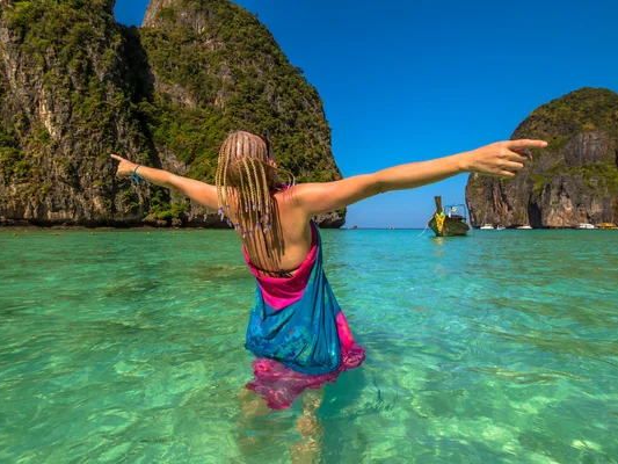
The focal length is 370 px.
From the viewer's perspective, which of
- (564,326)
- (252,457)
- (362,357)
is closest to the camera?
(252,457)

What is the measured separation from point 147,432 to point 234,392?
59cm

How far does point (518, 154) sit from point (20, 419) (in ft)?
9.23

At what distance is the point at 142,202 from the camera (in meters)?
44.7

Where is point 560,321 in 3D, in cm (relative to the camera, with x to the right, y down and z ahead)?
(274, 98, 408)

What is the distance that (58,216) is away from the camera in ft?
127

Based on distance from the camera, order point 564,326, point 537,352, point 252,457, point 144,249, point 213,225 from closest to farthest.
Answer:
point 252,457 → point 537,352 → point 564,326 → point 144,249 → point 213,225

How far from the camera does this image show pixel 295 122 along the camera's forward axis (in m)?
66.4

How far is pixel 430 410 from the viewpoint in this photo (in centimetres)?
220

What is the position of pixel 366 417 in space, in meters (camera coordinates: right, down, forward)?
(0.32, 1.04, 2.10)

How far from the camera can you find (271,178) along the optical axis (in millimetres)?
2014

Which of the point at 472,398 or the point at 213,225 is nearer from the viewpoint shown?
the point at 472,398

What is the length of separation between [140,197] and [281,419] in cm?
4774

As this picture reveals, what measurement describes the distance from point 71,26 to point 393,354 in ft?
194

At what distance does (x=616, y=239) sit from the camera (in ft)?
81.4

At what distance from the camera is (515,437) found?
1.91m

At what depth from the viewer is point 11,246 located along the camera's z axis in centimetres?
1391

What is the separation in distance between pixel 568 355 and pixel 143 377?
331cm

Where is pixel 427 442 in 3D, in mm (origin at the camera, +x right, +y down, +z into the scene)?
(590, 1051, 1867)

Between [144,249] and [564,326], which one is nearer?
[564,326]

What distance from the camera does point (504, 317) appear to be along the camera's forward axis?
171 inches

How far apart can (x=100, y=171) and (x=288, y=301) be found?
159 ft

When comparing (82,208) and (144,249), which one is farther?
(82,208)
